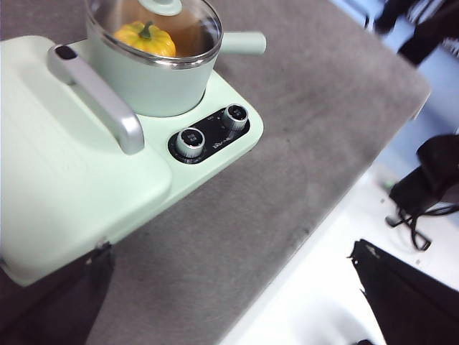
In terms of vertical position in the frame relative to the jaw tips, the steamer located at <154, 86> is further up.
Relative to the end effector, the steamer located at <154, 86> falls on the left.
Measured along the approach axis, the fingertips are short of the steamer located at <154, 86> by 10.7 in.
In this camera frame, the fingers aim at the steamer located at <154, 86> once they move up.
